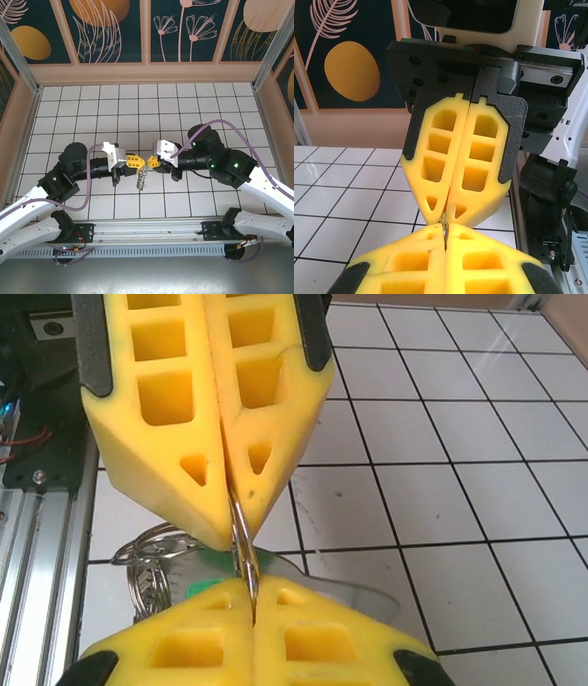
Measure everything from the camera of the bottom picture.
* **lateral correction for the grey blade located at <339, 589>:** Right by 3.4 inches
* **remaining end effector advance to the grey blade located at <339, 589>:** 9.2 inches
